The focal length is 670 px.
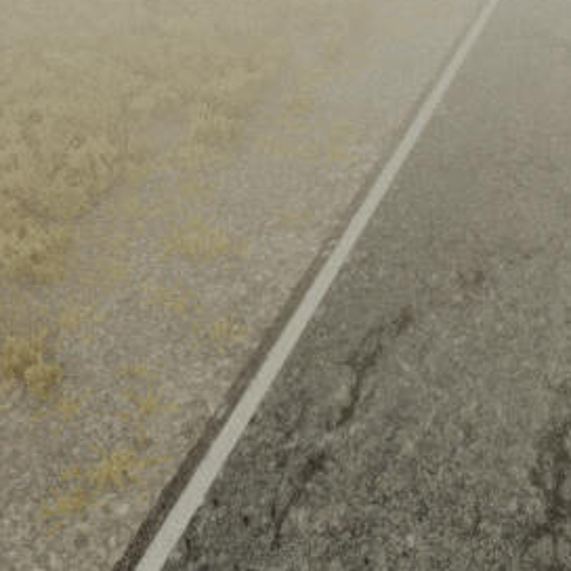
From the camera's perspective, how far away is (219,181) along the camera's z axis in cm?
869

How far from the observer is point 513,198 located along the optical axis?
27.7 ft

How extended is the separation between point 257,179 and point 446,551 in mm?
5221

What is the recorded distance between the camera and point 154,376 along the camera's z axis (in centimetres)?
627

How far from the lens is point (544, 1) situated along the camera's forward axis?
1349cm

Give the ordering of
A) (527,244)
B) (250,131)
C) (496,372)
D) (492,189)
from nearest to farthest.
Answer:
(496,372), (527,244), (492,189), (250,131)

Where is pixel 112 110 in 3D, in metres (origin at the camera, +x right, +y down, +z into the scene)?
(-2.40, -2.41, 8.95)

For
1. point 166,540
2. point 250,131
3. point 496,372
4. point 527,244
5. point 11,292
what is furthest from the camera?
point 250,131

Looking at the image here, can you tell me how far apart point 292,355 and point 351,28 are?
7.87 metres

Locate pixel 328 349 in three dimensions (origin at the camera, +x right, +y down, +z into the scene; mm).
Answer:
(373, 601, 6467)

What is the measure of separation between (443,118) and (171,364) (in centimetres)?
579

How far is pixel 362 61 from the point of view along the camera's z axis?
1156 cm

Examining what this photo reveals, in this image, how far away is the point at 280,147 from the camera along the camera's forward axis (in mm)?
9269

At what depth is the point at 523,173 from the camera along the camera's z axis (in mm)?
8859

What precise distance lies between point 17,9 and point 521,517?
1183cm

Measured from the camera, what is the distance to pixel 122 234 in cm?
777

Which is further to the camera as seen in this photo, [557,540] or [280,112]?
[280,112]

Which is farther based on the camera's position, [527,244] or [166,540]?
[527,244]

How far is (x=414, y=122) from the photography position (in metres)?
9.82

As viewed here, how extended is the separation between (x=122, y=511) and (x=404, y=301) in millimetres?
3440

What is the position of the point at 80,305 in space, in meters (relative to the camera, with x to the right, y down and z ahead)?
(-2.17, 0.21, 6.87)

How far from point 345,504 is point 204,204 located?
4.31 meters

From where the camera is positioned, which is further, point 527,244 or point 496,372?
point 527,244
